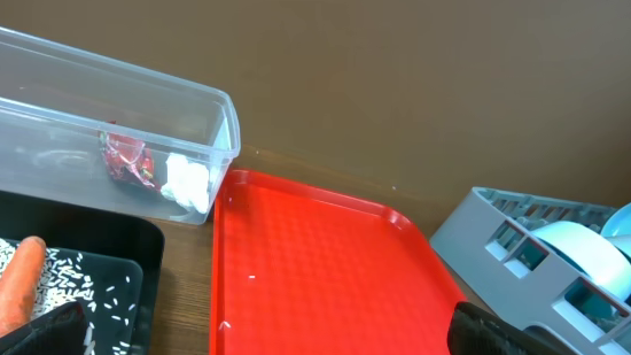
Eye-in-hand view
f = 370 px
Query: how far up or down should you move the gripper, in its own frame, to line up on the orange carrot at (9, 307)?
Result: Go 8.9 centimetres down.
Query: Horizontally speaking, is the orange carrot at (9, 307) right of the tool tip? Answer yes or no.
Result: no
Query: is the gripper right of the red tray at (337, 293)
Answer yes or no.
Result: no
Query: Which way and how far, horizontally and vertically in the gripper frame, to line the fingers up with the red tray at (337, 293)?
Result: It's 6.8 centimetres right and 19.1 centimetres down in the gripper's frame.
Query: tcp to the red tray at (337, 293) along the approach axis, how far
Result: About 22.5 centimetres, forward only.
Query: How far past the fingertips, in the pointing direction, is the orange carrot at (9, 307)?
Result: Approx. 9.6 centimetres.
